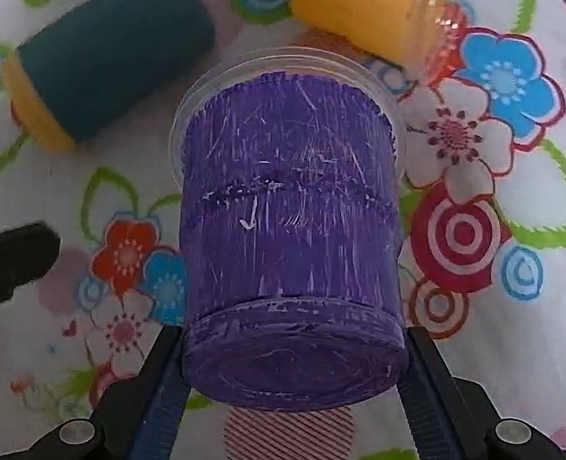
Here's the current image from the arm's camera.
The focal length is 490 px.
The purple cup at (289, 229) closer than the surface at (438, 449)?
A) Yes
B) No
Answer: B
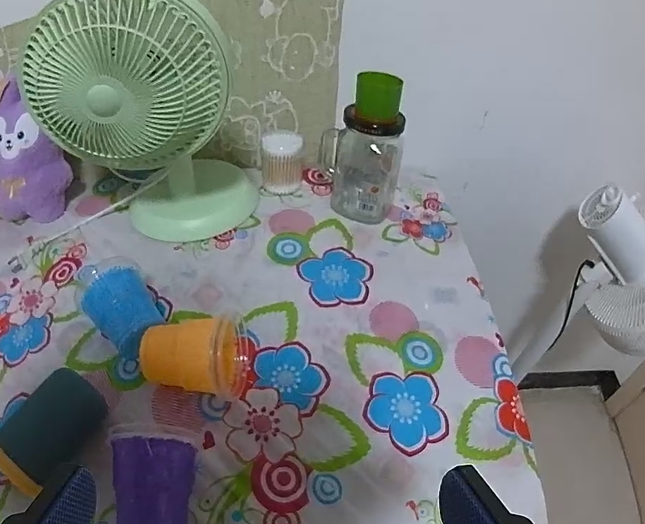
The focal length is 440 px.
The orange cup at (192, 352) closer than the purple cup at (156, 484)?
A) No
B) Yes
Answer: A
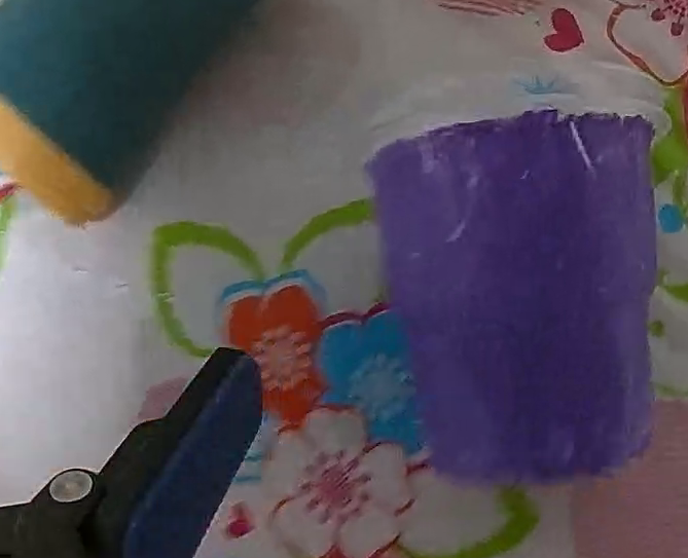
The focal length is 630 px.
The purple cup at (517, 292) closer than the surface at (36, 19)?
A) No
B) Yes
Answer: B
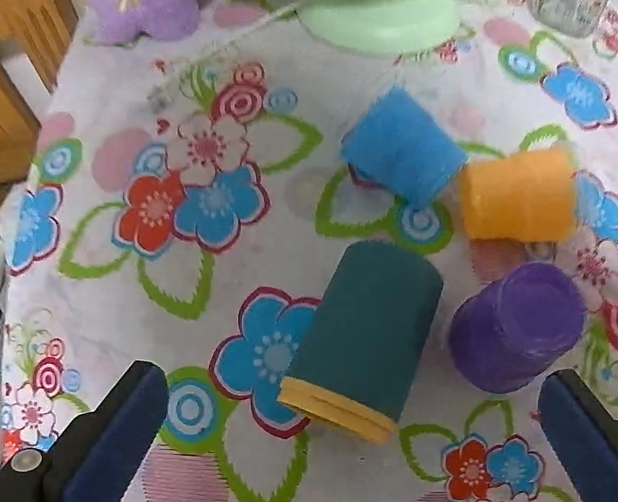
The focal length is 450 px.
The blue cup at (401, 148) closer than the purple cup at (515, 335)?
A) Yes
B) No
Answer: B
